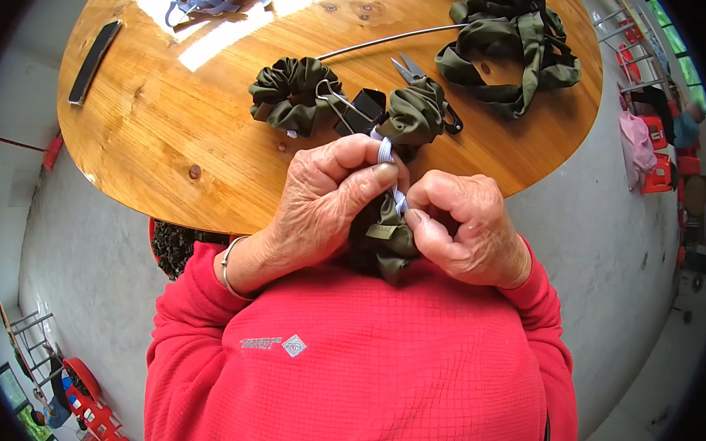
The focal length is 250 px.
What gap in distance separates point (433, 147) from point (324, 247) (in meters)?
0.156

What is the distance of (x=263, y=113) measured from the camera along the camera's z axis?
0.191 metres

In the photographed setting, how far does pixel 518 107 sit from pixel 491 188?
172 millimetres

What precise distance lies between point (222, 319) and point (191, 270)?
5.6 cm

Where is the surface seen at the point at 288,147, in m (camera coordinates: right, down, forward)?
(-0.062, -0.070, 0.227)

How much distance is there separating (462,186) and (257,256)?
0.151 m

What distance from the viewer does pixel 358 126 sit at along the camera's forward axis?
20.8cm

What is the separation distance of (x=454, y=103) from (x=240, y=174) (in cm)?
23.4

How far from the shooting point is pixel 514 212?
3.237 ft

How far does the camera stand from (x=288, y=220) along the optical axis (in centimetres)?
15.4

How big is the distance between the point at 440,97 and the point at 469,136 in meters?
0.090

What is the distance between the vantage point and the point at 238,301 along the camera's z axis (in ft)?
0.647

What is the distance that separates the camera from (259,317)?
0.581ft

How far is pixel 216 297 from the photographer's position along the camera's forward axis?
0.630 feet

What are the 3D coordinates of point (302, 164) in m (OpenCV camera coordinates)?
(-0.031, -0.035, 0.152)

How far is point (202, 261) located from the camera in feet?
0.664

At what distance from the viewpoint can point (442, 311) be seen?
17.8 cm

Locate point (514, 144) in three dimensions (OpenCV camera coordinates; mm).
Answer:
(189, -89, 235)
